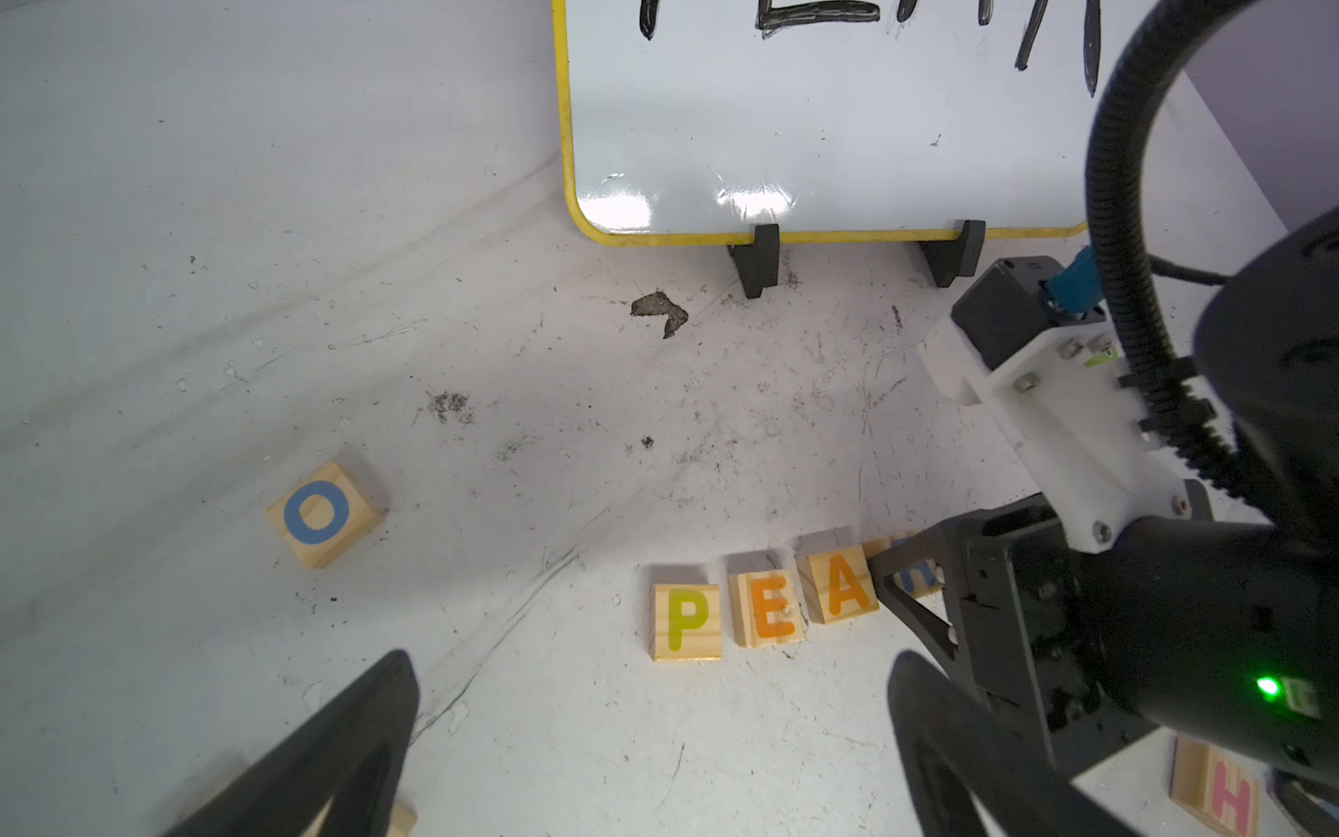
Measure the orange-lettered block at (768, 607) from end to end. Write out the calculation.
True size ~ 3.2 cm
Endpoints: (732, 612), (798, 604)
Apparent size = sqrt((798 - 732)**2 + (612 - 604)**2) = 66 px
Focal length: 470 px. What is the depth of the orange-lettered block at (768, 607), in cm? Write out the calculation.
Distance = focal length * true size / apparent size = 470 * 3.2 / 66 = 22.8 cm
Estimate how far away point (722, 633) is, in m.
0.222
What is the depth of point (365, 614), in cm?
19.8
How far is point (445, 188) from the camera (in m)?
0.267
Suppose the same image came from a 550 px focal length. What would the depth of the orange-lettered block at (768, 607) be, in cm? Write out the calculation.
Distance = focal length * true size / apparent size = 550 * 3.2 / 66 = 26.7 cm
